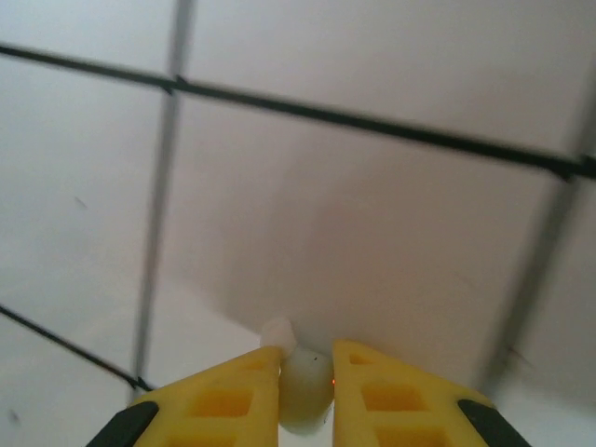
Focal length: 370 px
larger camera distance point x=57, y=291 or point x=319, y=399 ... point x=57, y=291
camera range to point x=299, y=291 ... 9.9 centimeters
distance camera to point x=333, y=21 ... 8.5 centimeters
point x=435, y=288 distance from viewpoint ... 8.6 centimeters
